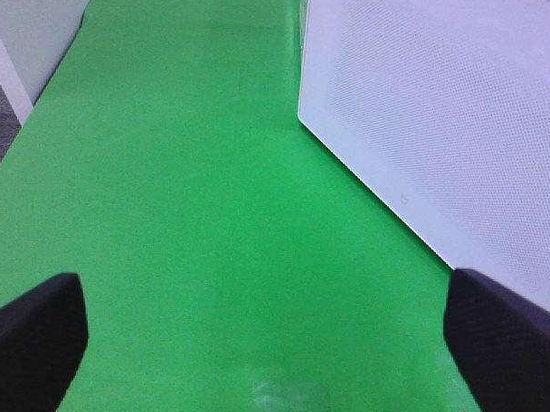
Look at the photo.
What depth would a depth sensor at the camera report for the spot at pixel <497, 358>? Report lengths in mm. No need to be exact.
101
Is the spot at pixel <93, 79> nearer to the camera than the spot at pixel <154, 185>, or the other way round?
spot at pixel <154, 185>
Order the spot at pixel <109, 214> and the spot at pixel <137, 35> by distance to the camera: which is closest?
spot at pixel <109, 214>
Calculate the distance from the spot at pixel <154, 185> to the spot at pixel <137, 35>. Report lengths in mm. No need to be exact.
315
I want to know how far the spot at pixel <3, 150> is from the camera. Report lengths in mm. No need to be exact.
1622
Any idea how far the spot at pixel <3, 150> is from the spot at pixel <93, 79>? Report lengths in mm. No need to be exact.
1264
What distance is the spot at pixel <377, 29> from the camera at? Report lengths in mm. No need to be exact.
364
